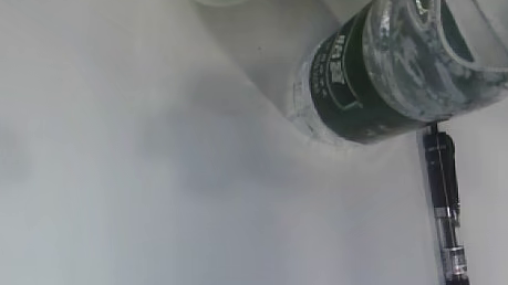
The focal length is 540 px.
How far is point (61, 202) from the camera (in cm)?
26.8
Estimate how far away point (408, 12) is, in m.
0.19
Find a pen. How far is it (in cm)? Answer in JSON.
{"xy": [438, 144], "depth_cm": 30.8}
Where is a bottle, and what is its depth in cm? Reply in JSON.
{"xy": [441, 46], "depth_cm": 18.4}
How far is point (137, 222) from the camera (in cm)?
27.6
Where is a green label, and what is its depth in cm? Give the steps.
Pixel: (348, 102)
Edge pixels: (332, 36), (380, 138)
Apparent size = sqrt((380 - 332)^2 + (138 - 36)^2) = 113 px
True size: about 5.2 cm
Distance = focal length * true size / apparent size = 540 * 5.2 / 113 = 24.8 cm
